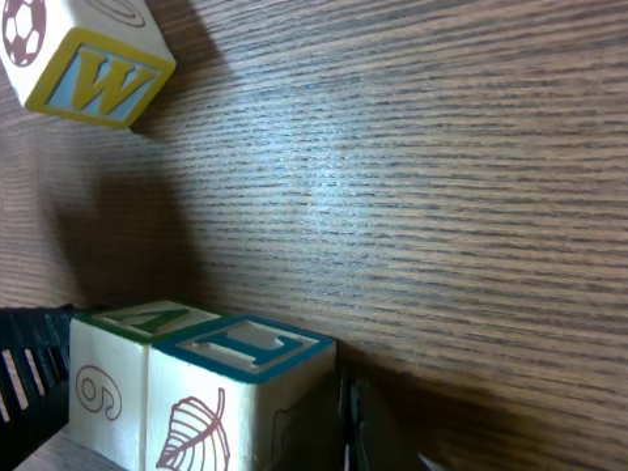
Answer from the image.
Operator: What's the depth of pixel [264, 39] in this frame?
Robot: 10.8 cm
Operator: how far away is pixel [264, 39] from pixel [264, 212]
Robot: 4.4 cm
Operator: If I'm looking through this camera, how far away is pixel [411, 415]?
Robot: 9.2 cm
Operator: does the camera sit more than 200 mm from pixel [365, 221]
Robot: no
